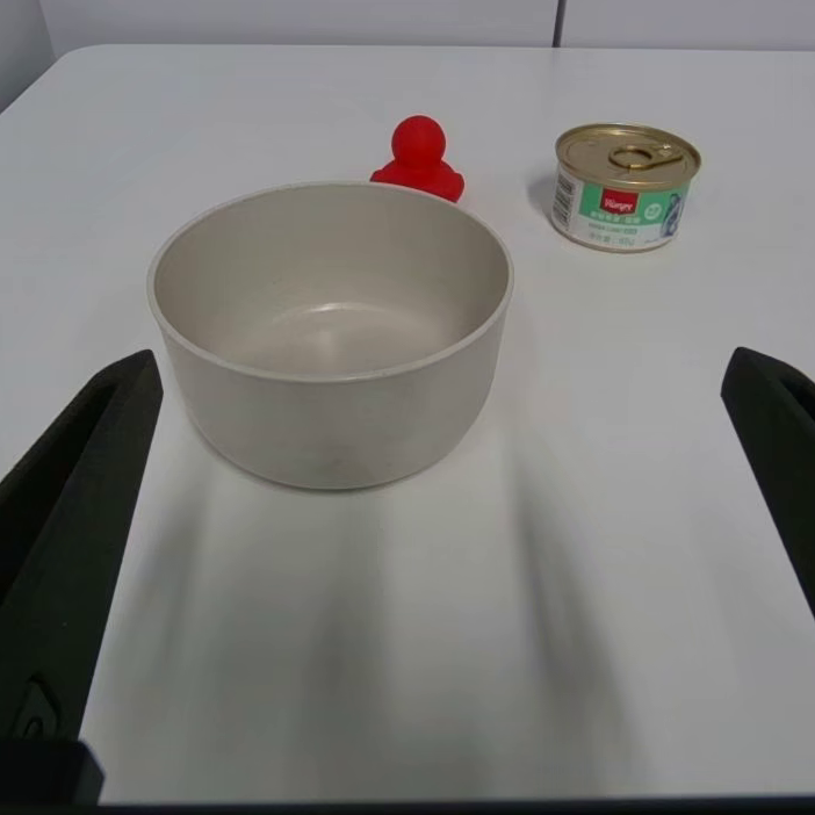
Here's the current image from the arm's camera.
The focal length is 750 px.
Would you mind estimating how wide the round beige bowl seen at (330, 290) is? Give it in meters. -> 0.094
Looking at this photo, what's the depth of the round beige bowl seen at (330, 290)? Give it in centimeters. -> 29.7
